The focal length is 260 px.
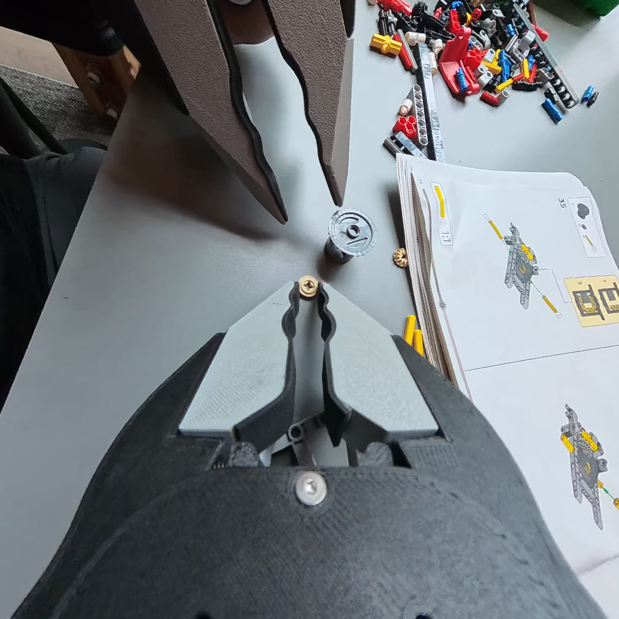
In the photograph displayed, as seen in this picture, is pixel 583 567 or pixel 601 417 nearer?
pixel 583 567

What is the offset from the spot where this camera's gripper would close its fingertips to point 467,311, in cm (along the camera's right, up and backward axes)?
(10.4, -1.5, -1.7)

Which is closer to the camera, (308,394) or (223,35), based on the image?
(223,35)

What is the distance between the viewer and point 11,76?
2.645 feet

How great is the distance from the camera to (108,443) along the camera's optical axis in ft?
0.388

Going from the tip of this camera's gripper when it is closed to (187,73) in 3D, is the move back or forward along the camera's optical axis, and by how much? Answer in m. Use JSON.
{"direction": "back", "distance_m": 0.049}

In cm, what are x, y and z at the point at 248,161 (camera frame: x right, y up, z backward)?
(-2.9, 7.0, -12.2)

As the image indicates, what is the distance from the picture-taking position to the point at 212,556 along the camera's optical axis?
4.1 cm

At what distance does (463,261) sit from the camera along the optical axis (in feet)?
0.581

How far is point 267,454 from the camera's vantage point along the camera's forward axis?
0.124 m

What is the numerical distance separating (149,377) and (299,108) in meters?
0.197

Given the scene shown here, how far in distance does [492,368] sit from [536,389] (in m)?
0.037

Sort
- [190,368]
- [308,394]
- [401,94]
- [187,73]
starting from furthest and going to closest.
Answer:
[401,94] → [308,394] → [187,73] → [190,368]

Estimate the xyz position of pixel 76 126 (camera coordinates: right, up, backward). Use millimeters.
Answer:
(-734, 577, -819)

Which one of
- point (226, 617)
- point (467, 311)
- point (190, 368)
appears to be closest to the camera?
point (226, 617)

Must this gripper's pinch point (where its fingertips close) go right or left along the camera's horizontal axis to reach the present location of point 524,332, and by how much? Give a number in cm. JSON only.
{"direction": "right", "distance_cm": 14.9}

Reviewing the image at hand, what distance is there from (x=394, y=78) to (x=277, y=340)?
0.801ft

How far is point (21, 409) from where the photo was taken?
114 mm

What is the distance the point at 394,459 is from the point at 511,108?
32.4 cm

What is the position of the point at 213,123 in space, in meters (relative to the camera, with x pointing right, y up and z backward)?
(-0.042, 0.082, -0.114)

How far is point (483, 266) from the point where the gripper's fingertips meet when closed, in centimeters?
12.7

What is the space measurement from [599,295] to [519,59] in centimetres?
22.7

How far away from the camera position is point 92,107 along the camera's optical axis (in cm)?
80.6

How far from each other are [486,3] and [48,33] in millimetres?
359

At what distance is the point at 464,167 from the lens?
20.1 centimetres

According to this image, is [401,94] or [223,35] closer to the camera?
[223,35]

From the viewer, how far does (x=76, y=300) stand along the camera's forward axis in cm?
12.7
